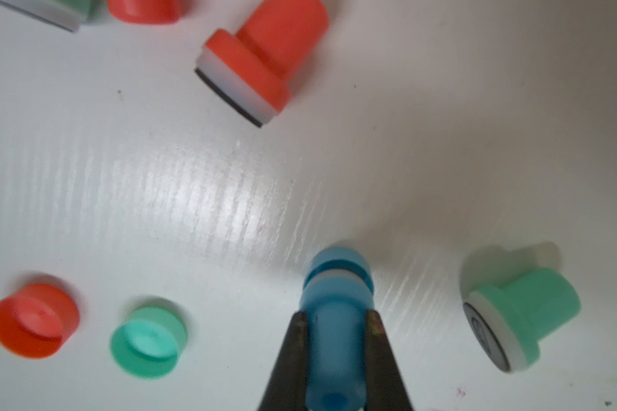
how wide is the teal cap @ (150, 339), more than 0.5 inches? Yes.
